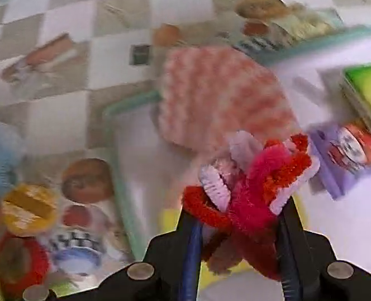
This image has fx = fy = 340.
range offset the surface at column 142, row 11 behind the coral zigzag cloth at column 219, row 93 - 11.6 centimetres
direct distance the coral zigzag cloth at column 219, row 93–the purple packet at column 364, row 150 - 12.3 centimetres
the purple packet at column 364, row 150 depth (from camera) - 24.2 centimetres
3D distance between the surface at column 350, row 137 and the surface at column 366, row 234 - 8.1 centimetres
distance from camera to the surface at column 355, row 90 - 25.7 centimetres
